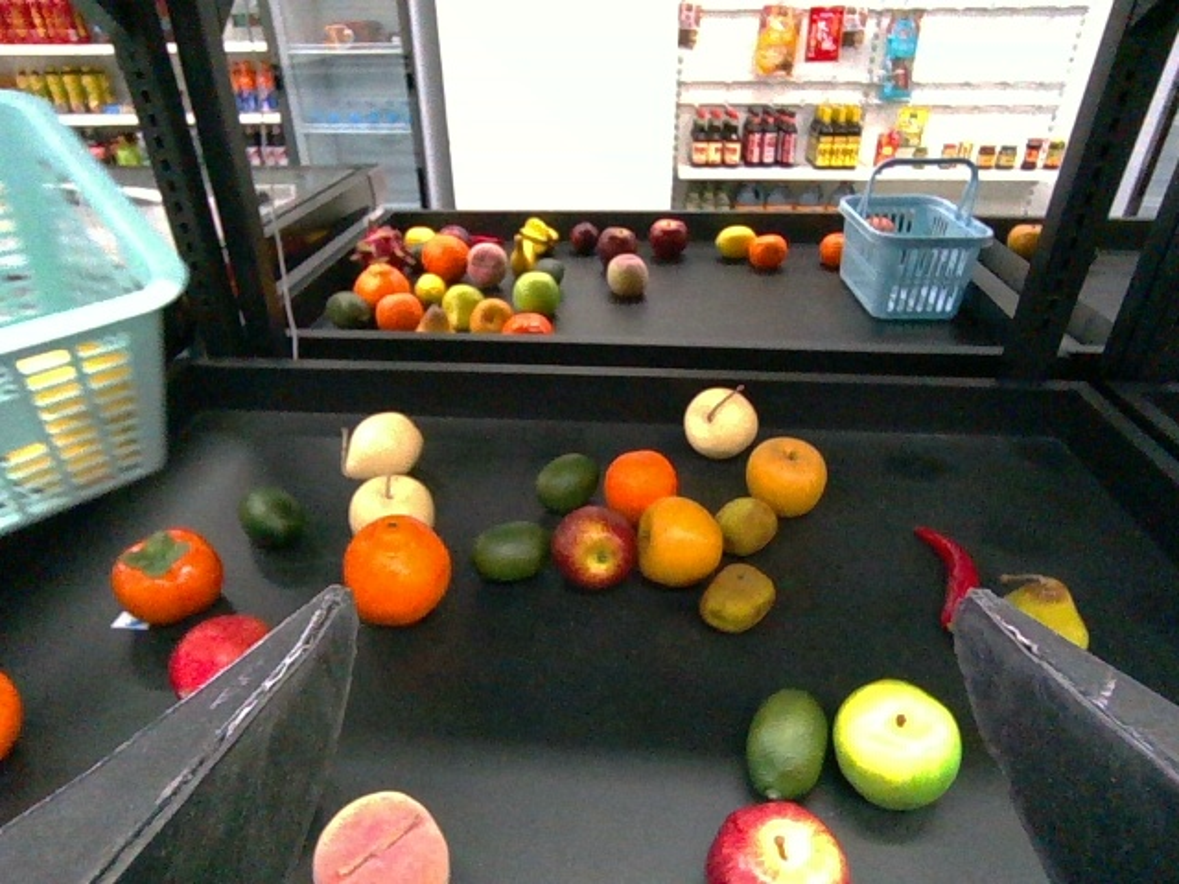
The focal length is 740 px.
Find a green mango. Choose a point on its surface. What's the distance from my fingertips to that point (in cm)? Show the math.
Where the fingertips would meet: pixel (646, 615), depth ≈ 10.0 cm
Green mango: pixel (787, 741), depth ≈ 52.0 cm
Forward = object depth - fingertip depth = 52.0 - 10.0 = 42.0 cm
Right of the fingertips ≈ 13.3 cm
Down from the fingertips ≈ 18.5 cm
Total distance = √(forward² + right² + down²) = √(42.0² + 13.3² + 18.5²) = 47.8 cm
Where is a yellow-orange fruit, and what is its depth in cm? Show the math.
Position in the image: (678, 542)
Edge pixels: (679, 496), (679, 586)
Span in the image = 586 - 496 = 90 px
Physical span ≈ 8.9 cm
Distance = focal length · physical span / span in the image = 740 · 8.9 / 90 = 73.2 cm
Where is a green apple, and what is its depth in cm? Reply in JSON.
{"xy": [896, 741], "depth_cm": 50.3}
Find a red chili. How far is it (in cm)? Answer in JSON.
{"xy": [958, 573], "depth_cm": 71.0}
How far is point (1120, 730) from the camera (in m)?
0.072
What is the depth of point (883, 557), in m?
0.759
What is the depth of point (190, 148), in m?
0.854
